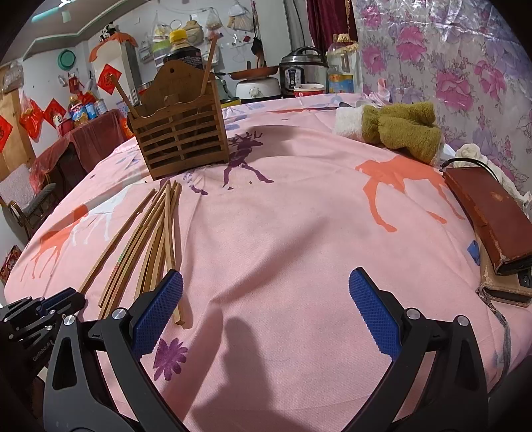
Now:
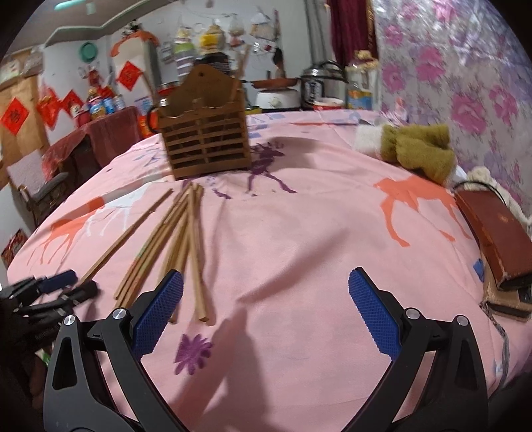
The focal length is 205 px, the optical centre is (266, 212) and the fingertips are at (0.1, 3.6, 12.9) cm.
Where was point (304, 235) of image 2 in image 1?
[281, 227]
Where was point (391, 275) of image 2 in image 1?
[378, 265]
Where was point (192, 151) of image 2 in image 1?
[167, 149]
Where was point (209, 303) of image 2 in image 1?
[185, 305]
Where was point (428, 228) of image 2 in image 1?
[416, 210]
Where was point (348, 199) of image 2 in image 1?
[328, 185]
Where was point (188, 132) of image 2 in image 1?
[162, 130]
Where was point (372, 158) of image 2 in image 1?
[354, 140]
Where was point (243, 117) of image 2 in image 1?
[216, 109]
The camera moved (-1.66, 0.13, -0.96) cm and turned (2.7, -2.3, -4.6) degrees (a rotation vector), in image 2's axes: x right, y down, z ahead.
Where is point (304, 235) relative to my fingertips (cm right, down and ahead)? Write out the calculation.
Same point in image 1: (281, 227)
Lens distortion: small
Without the rotation = (281, 227) rotated by (-2.7, 2.3, 4.6) degrees = (288, 238)
Disparity in x = 288 - 304 = -16 px
Pixels from centre = 288 - 266 = 22 px
Depth = (focal length · move right - pixels from centre · move ahead) / disparity = (205 · (-1.66) - 22 · (-0.96)) / (-16) = (-340.3 - (-21.12)) / (-16) = -319.18 / (-16) = 19.9 cm
Right of the camera = (x - centre x) · depth / focal length = (304 - 266) · 19.9 / 205 = 3.7 cm
Down from the camera = (y - centre y) · depth / focal length = (235 - 212) · 19.9 / 205 = 2.2 cm
Offset = (right, down, depth) - fingertips = (3.7, 2.2, 19.9) - (0.1, 3.6, 12.9) = (3.6, -1.4, 7.0) cm
If I closed now, would that point be between the fingertips? no
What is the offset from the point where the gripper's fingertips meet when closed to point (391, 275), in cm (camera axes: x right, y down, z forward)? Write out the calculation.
Same point in image 1: (378, 265)
Lens distortion: too large to triangulate
Depth by eye ≈ 14.0 cm
Right of the camera ≈ 10.4 cm
Down from the camera ≈ 5.2 cm
Offset = (right, down, depth) - fingertips = (10.4, 5.2, 14.0) - (0.1, 3.6, 12.9) = (10.3, 1.6, 1.1) cm
If I closed now, would that point be between the fingertips? no
